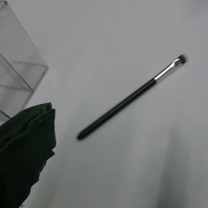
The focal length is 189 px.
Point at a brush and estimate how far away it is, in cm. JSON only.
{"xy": [131, 98], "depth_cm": 20.4}
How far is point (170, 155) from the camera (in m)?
0.17
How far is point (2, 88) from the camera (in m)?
0.18
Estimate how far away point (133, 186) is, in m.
0.16
